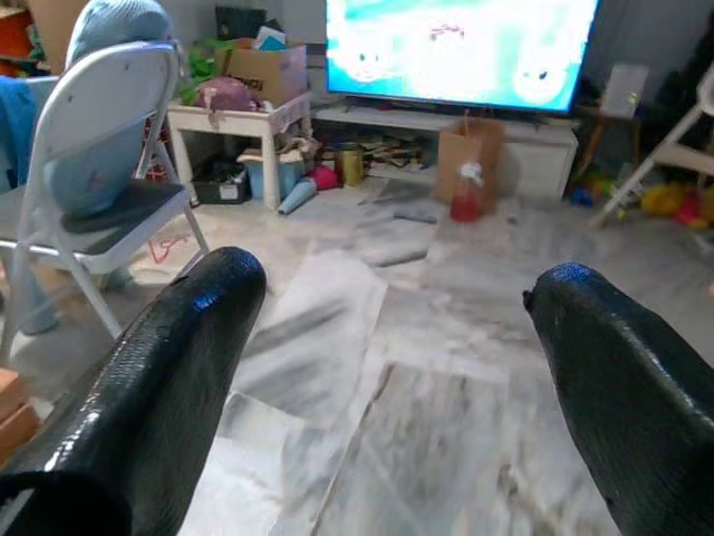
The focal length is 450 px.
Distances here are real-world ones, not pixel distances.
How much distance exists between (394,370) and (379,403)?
0.113 m

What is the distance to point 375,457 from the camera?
932 millimetres

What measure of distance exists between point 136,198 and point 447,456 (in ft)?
2.945

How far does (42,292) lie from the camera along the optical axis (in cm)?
122.8

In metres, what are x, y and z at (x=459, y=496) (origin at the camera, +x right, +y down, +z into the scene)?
(0.197, 0.450, 0.869)

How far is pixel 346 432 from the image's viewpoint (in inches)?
38.55

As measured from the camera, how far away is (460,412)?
103.1 cm

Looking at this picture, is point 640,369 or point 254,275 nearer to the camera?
point 640,369

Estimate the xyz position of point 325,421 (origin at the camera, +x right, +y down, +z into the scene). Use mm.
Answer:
(-69, 353, 1003)

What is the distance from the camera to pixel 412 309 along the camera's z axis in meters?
1.345

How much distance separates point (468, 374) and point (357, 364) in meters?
0.277

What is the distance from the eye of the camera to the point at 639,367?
0.221 ft

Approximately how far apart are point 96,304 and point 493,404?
0.878 metres

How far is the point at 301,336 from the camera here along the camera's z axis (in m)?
1.237

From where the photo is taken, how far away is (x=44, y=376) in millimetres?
1108

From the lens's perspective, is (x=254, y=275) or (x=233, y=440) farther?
(x=233, y=440)

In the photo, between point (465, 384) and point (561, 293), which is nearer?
point (561, 293)
